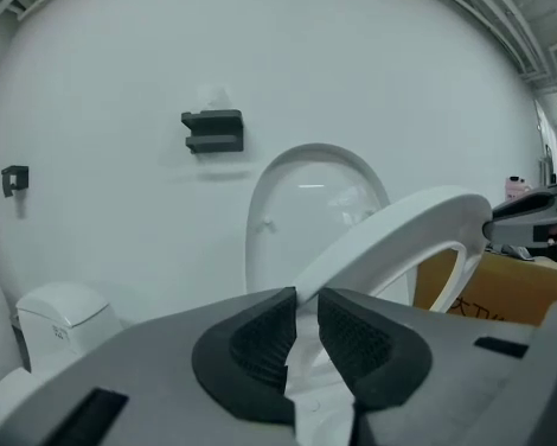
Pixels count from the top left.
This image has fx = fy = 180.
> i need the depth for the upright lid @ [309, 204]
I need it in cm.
39.2
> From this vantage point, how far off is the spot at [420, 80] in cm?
52.2
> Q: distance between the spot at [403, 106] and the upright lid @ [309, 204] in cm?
65.3
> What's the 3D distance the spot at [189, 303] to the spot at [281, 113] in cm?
73.2
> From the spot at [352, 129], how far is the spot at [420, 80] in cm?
52.6
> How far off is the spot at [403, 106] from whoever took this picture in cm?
54.1
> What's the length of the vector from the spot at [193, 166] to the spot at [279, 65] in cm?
45.5
